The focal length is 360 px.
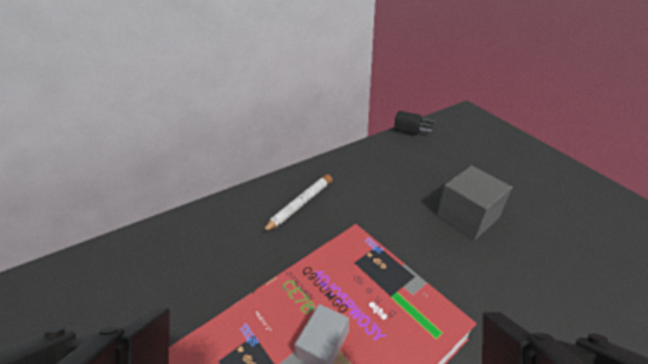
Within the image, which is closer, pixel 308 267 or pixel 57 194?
pixel 308 267

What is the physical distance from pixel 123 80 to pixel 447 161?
0.554 metres

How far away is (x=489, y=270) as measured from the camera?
378 mm

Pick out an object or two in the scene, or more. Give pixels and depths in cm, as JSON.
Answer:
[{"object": "block", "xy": [321, 338], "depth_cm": 27.3}, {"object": "marker", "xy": [298, 202], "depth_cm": 44.9}, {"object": "plug", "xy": [411, 123], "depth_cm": 55.0}]

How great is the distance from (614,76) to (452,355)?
8.958ft

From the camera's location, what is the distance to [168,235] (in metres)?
0.430

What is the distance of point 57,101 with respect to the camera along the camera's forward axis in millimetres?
602

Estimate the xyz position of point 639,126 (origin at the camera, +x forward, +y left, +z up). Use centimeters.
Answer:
(186.2, -162.1, 28.2)

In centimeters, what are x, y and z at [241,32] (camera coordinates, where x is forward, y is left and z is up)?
(68.9, 15.3, 27.9)

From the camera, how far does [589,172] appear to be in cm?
49.1

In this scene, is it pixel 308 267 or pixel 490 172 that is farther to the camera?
pixel 490 172

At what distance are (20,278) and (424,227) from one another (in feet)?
1.471

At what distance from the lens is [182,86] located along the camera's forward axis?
0.689 metres

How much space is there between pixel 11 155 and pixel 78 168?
0.311 feet

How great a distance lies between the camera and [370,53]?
0.865 meters

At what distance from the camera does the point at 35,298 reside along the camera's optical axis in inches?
14.65

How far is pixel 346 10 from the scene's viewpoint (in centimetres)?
77.2
